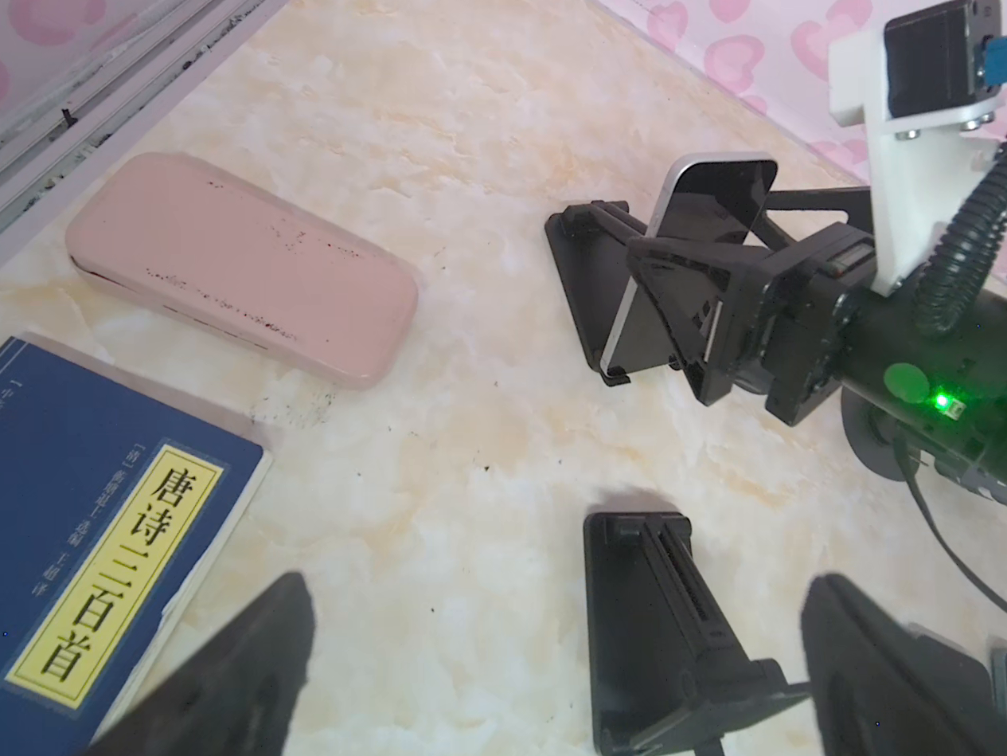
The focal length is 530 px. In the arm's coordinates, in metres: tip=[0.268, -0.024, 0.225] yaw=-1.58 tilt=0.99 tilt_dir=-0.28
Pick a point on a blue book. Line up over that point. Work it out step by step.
Blue book: pixel (12, 566)
Where the gripper would land: (390, 598)
Gap right in the picture ≈ -0.154 m
Gap up in the picture ≈ 0.012 m
Picture right, in the arm's axes = (cos(yaw), sin(yaw)) = (cos(-1.58), sin(-1.58)) = (-0.009, -1.000)
Picture up, in the arm's axes = (-sin(yaw), cos(yaw)) = (1.000, -0.009)
Move = gap right × picture right + gap up × picture up = -0.154 × (-0.009, -1.000) + 0.012 × (1.000, -0.009) = (0.013, 0.154) m
New position = tip + move = (0.268, -0.024) + (0.013, 0.154) = (0.281, 0.130) m
Length of the move = √(0.013² + 0.154²) = 0.155 m
Lined up to begin with (within 0.02 m)? 0.155 ≥ 0.02, so no
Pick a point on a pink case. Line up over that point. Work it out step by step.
Pink case: pixel (181, 237)
Where the gripper would land: (390, 598)
Gap right in the picture ≈ -0.128 m
Gap up in the picture ≈ 0.155 m
Picture right, in the arm's axes = (cos(yaw), sin(yaw)) = (cos(-1.58), sin(-1.58)) = (-0.009, -1.000)
Picture up, in the arm's axes = (-sin(yaw), cos(yaw)) = (1.000, -0.009)
Move = gap right × picture right + gap up × picture up = -0.128 × (-0.009, -1.000) + 0.155 × (1.000, -0.009) = (0.156, 0.127) m
New position = tip + move = (0.268, -0.024) + (0.156, 0.127) = (0.424, 0.103) m
Length of the move = √(0.156² + 0.127²) = 0.201 m
Lined up to begin with (within 0.02 m)? 0.201 ≥ 0.02, so no
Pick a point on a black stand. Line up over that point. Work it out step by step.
Black stand: pixel (653, 689)
Where the gripper would land: (390, 598)
Gap right in the picture ≈ 0.144 m
Gap up in the picture ≈ -0.044 m
Picture right, in the arm's axes = (cos(yaw), sin(yaw)) = (cos(-1.58), sin(-1.58)) = (-0.009, -1.000)
Picture up, in the arm's axes = (-sin(yaw), cos(yaw)) = (1.000, -0.009)
Move = gap right × picture right + gap up × picture up = 0.144 × (-0.009, -1.000) + (-0.044) × (1.000, -0.009) = (-0.045, -0.144) m
New position = tip + move = (0.268, -0.024) + (-0.045, -0.144) = (0.223, -0.168) m
Length of the move = √((-0.045)² + (-0.144)²) = 0.151 m
Lined up to begin with (within 0.02 m)? 0.151 ≥ 0.02, so no
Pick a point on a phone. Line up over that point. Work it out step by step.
Phone: pixel (712, 197)
Where the gripper would land: (390, 598)
Gap right in the picture ≈ 0.122 m
Gap up in the picture ≈ 0.172 m
Picture right, in the arm's axes = (cos(yaw), sin(yaw)) = (cos(-1.58), sin(-1.58)) = (-0.009, -1.000)
Picture up, in the arm's axes = (-sin(yaw), cos(yaw)) = (1.000, -0.009)
Move = gap right × picture right + gap up × picture up = 0.122 × (-0.009, -1.000) + 0.172 × (1.000, -0.009) = (0.171, -0.124) m
New position = tip + move = (0.268, -0.024) + (0.171, -0.124) = (0.439, -0.148) m
Length of the move = √(0.171² + (-0.124)²) = 0.211 m
Lined up to begin with (within 0.02 m)? 0.211 ≥ 0.02, so no
